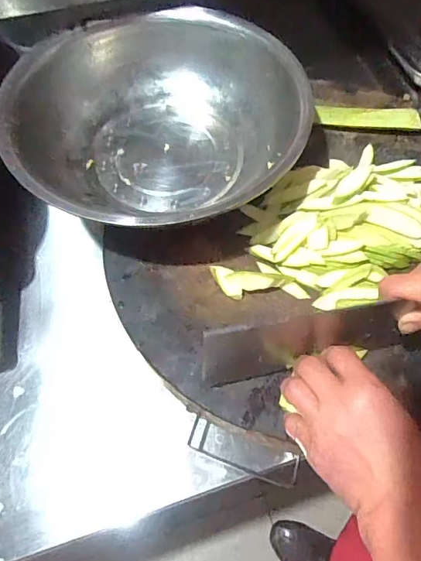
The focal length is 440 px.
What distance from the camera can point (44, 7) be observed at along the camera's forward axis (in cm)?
49.2

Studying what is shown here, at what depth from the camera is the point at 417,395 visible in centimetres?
39.9

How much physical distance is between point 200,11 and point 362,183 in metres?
0.297

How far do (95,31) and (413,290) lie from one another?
1.552 ft

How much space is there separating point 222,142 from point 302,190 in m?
0.140

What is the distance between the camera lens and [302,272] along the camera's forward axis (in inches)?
17.92

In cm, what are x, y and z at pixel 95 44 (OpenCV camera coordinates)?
(-14.2, -29.5, 53.7)

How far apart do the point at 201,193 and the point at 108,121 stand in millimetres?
162

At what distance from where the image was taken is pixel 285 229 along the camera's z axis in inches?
18.30

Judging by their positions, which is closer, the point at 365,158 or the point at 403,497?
the point at 403,497

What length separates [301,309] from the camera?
0.449 m

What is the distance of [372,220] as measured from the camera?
1.513 feet

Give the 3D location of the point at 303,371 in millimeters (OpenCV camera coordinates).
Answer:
(75, 70, 355)

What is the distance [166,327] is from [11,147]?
23.1 centimetres

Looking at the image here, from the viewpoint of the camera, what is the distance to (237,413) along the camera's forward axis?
41.1cm

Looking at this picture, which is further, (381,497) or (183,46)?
(183,46)

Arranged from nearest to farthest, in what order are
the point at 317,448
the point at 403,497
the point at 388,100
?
the point at 403,497 → the point at 317,448 → the point at 388,100

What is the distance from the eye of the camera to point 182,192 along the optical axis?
1.715 feet

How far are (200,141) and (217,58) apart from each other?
11.3 cm

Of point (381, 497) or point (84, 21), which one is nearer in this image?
point (381, 497)

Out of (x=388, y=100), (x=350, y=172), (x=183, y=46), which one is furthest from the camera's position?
(x=388, y=100)

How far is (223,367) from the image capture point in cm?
42.5

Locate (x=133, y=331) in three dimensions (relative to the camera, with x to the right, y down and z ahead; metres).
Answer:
(-0.074, 0.048, 0.448)
